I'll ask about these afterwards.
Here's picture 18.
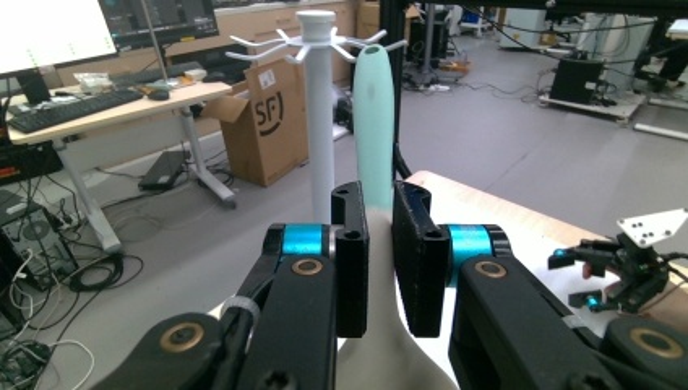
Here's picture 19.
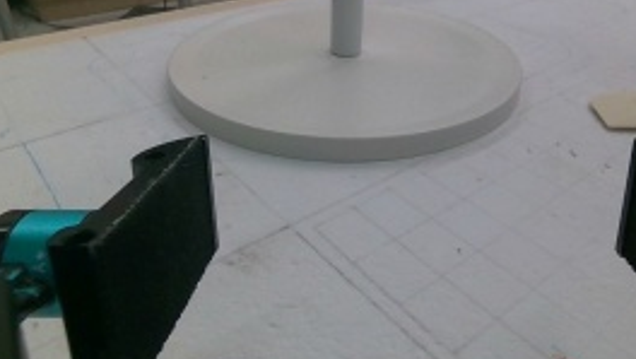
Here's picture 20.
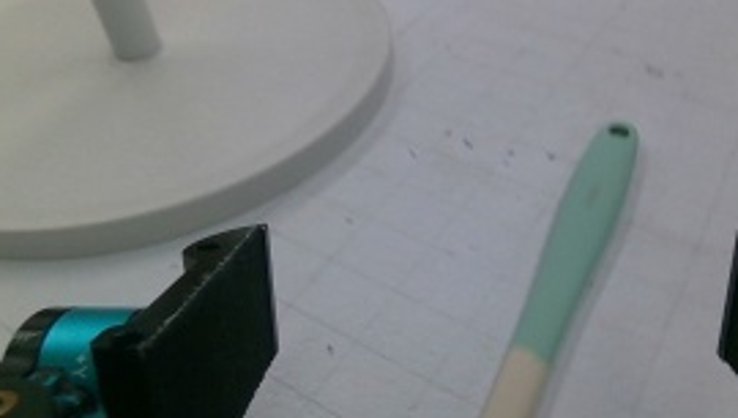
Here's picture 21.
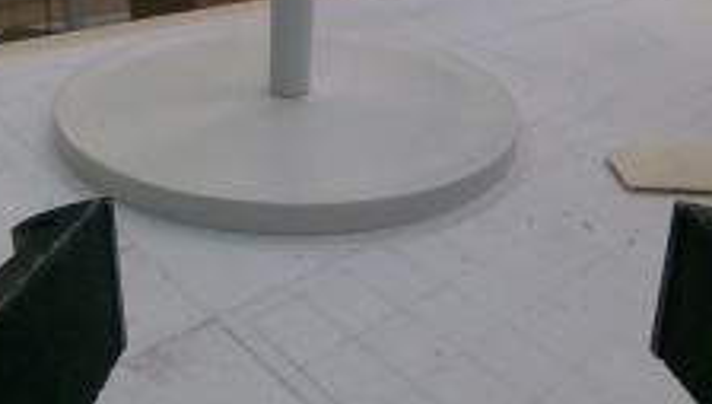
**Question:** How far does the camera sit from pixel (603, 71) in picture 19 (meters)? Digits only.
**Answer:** 0.32

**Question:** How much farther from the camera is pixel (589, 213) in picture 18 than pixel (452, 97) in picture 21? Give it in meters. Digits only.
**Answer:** 1.51

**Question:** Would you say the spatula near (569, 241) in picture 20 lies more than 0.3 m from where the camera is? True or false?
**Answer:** false

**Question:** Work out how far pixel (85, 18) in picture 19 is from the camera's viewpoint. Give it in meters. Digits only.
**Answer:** 2.42

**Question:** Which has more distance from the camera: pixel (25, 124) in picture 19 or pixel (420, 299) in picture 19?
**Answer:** pixel (25, 124) in picture 19

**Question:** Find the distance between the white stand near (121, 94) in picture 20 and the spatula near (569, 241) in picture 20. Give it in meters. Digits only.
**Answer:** 0.18

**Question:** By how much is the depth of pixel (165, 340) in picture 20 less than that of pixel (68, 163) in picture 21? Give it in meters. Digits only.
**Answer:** 0.20

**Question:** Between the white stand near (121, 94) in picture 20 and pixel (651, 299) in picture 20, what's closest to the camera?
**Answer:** pixel (651, 299) in picture 20

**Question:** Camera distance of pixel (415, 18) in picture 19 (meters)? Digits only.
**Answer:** 0.37

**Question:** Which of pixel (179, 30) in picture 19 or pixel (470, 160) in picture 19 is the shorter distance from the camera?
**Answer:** pixel (470, 160) in picture 19

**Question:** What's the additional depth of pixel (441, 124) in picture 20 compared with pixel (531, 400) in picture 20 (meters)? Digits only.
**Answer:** 0.08

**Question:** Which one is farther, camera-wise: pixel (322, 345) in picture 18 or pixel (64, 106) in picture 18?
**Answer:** pixel (64, 106) in picture 18

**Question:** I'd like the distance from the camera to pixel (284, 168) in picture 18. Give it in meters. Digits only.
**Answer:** 2.19

